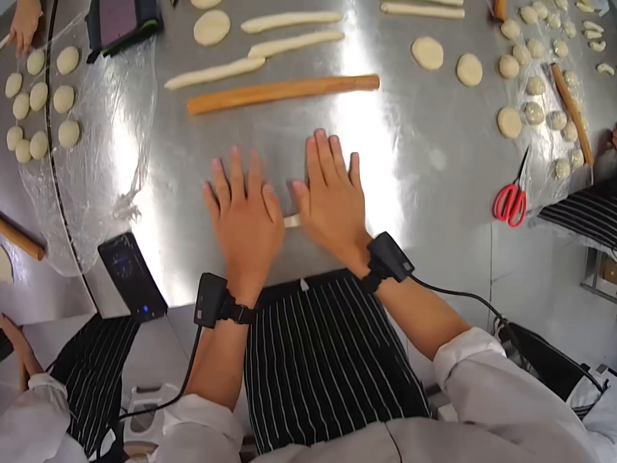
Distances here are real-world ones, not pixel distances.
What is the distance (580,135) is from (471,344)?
67.5cm

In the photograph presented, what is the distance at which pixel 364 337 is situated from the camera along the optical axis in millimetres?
658

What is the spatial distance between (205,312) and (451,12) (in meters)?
0.665

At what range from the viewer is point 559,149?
20.01 inches

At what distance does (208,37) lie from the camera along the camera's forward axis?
1.250 ft

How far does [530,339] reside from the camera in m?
1.386

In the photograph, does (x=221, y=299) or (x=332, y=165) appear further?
(x=332, y=165)

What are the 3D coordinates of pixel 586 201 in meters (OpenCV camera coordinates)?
(0.893, -0.082, 0.637)

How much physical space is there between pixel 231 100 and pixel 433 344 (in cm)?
47.6

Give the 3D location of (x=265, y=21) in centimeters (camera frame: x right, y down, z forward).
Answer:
(-7.8, -32.6, 37.8)

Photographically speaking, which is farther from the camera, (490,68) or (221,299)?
(490,68)

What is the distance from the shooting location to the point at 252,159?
1.442 ft

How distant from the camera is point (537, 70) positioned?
0.454 metres

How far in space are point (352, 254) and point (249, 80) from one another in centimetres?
32.5

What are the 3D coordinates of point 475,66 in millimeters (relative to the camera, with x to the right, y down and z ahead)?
(316, -319, 439)

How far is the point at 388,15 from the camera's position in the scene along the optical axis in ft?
1.329

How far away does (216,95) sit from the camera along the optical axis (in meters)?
0.408

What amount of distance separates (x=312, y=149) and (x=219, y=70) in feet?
0.650

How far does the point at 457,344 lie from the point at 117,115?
0.626m

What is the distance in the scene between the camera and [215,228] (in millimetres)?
435
